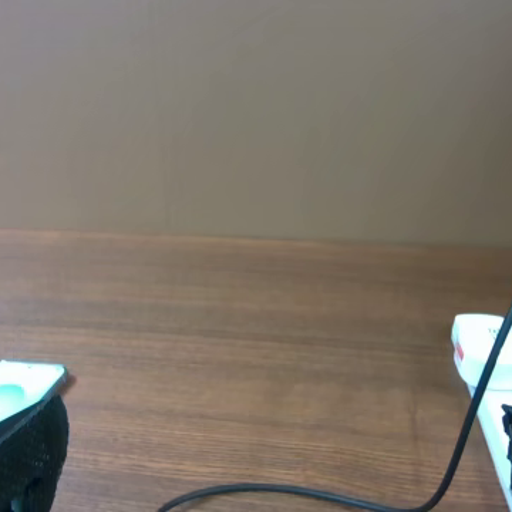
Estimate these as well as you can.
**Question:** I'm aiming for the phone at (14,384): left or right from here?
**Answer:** Left.

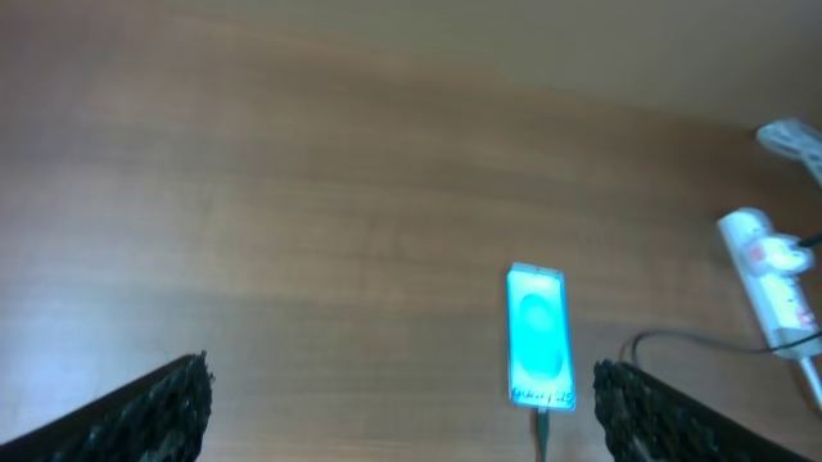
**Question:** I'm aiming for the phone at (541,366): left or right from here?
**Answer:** Right.

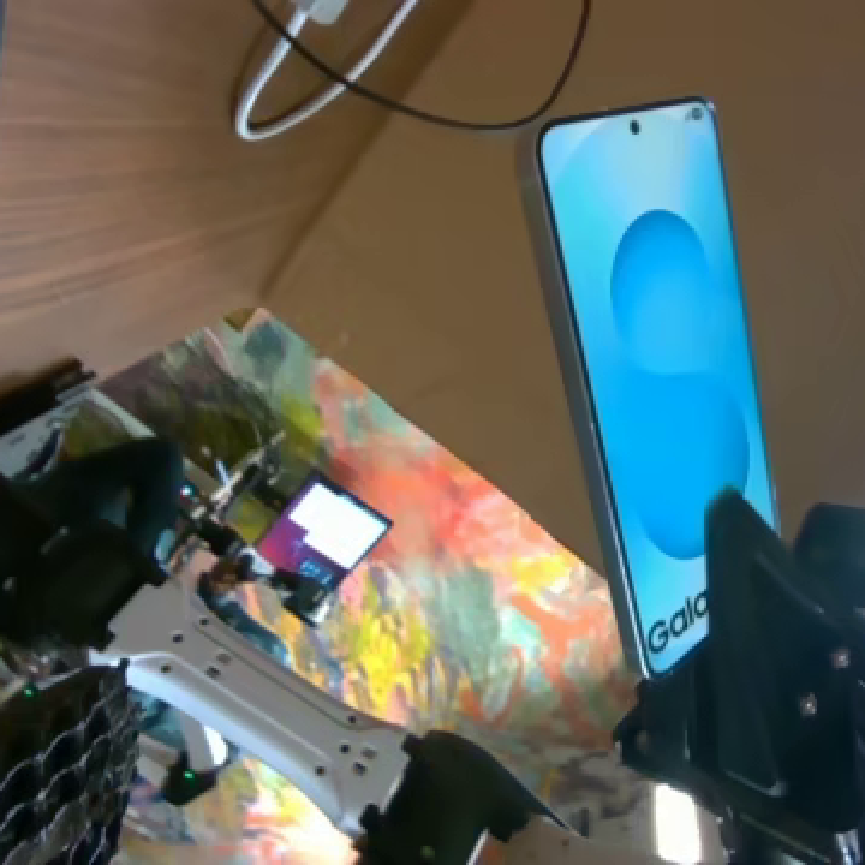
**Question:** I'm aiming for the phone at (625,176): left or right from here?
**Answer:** Right.

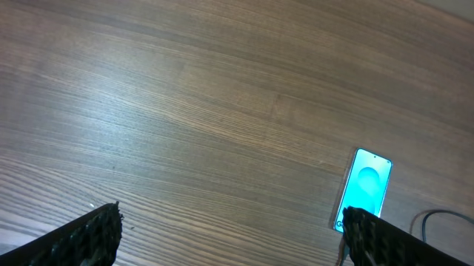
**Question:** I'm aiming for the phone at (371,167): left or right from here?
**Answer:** Right.

